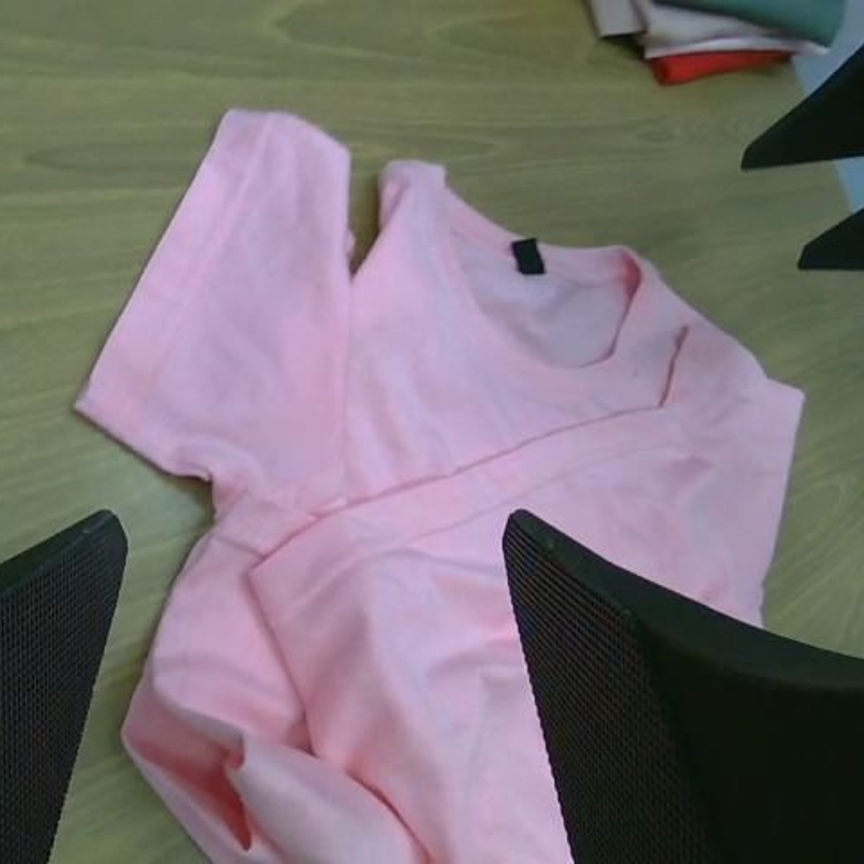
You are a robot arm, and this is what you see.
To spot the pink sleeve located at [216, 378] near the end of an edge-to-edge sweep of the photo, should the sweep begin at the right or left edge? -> Right.
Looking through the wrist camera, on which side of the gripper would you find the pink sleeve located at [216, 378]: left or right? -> Left.
